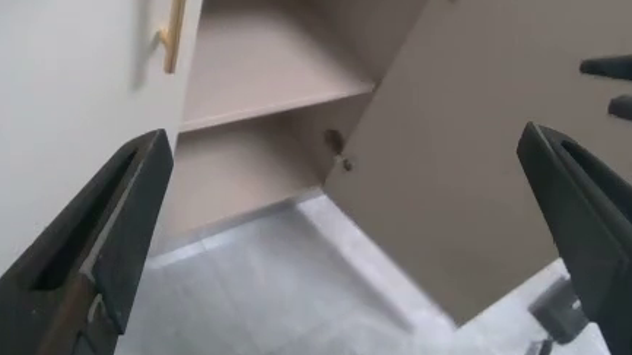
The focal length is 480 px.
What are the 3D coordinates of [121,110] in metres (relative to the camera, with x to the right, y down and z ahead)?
(-0.213, -0.074, 0.516)

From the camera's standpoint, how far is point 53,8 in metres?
0.379

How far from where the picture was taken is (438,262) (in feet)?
2.774

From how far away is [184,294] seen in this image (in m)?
0.894

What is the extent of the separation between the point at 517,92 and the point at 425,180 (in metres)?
0.225

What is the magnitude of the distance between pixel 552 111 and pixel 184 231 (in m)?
0.606

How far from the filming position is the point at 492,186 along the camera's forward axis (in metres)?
0.715

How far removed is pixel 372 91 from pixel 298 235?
384 millimetres

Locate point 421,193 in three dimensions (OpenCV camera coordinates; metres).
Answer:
(0.181, 0.027, 0.824)

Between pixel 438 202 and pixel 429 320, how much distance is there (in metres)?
0.375

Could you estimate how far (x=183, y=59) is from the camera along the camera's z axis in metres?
0.506

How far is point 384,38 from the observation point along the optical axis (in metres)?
0.779

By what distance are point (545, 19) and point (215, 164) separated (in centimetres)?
62.4

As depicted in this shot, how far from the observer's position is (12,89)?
0.418m

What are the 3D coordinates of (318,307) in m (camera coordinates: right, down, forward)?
(0.006, 0.264, 0.975)

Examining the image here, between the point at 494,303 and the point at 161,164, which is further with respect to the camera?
the point at 494,303

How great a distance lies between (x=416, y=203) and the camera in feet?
2.746

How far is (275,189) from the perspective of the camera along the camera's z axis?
96.4 cm

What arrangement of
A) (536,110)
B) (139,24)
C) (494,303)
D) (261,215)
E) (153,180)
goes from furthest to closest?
(261,215)
(494,303)
(536,110)
(139,24)
(153,180)

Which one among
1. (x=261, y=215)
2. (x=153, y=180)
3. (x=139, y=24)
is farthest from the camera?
(x=261, y=215)

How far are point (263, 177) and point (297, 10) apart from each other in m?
0.332

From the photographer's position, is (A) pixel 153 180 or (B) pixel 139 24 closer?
(A) pixel 153 180

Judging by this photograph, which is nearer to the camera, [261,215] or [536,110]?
[536,110]
